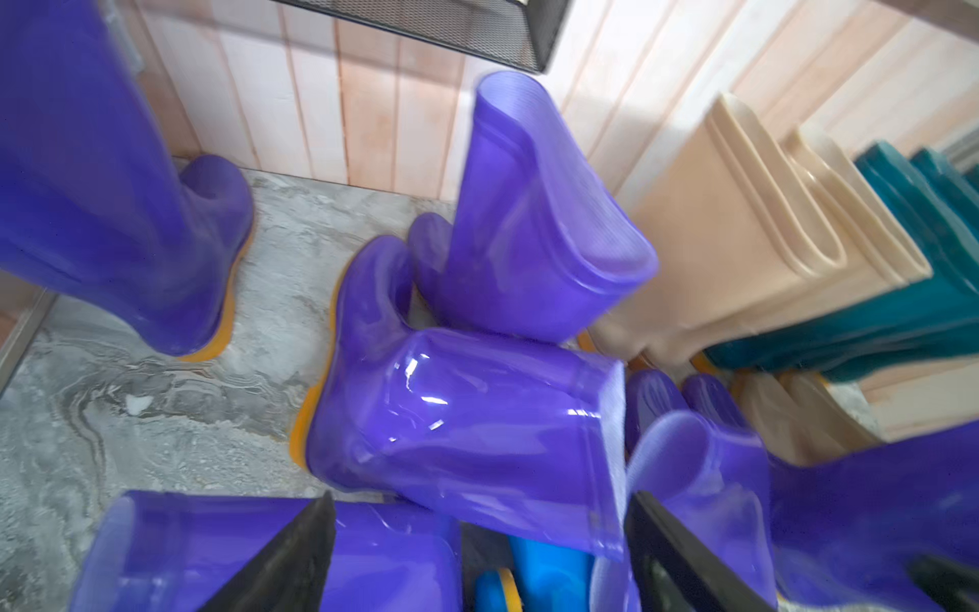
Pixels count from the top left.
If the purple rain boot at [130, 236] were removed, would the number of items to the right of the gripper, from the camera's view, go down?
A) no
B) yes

A)

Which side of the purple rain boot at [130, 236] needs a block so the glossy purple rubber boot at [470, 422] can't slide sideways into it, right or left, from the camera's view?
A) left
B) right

B)

